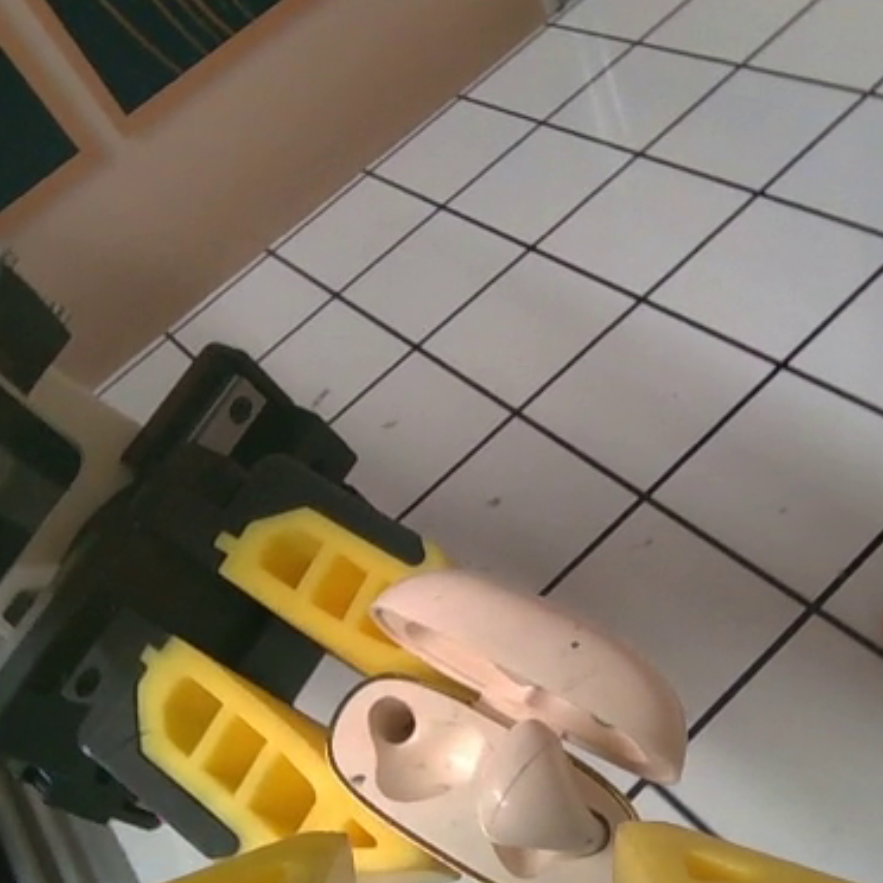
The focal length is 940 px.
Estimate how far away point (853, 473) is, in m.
0.422
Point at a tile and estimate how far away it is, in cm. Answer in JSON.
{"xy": [796, 485], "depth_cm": 42.9}
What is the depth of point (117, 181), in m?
0.702
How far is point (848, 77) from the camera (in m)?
0.583
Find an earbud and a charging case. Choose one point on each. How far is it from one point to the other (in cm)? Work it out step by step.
Earbud: at (532, 805), depth ≈ 13.3 cm
Charging case: at (416, 744), depth ≈ 15.1 cm
Gap in the image plane ≈ 1.8 cm
Depth gap = 15.1 - 13.3 = 1.8 cm
Distance = sqrt(gap in the image plane^2 + depth gap^2) = sqrt(1.8^2 + 1.8^2) = 2.5 cm
